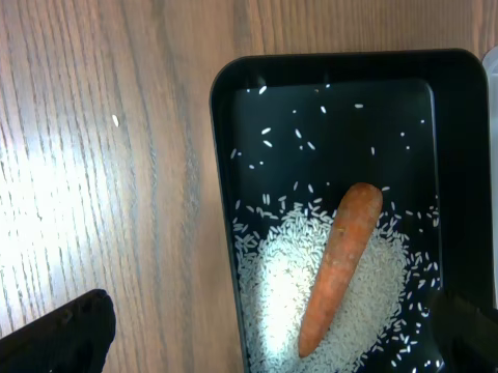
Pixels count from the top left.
<question>gripper to the carrot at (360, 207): go left or go right?
1: right
2: left</question>
<answer>1</answer>
<question>Can you confirm the black tray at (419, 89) lies to the right of the end effector?
1: No
2: Yes</question>
<answer>2</answer>
<question>The carrot — how far ahead of the fingertips along the approach axis?
1: 31 mm
2: 16 mm
3: 62 mm
4: 123 mm</question>
<answer>4</answer>
<question>If I want the jaws centered on the black tray vertically in the wrist view, how far up or down do I go?
1: down: 26 mm
2: up: 26 mm</question>
<answer>2</answer>
<question>How far should I advance the hand so its fingertips are level with the black tray?
1: 115 mm
2: 69 mm
3: 321 mm
4: 192 mm</question>
<answer>4</answer>
